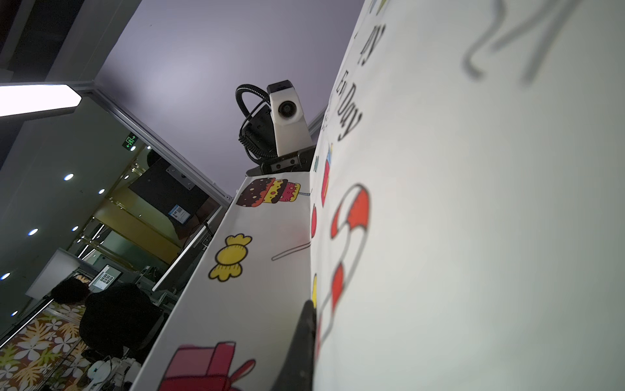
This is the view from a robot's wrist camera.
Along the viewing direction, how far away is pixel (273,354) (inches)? 3.4 in
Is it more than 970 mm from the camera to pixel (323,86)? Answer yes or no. no
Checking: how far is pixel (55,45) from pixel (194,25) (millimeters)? 2169 mm
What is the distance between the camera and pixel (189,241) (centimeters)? 85.6 cm
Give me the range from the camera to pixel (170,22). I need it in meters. 0.611 m
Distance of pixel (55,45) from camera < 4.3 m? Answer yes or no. yes
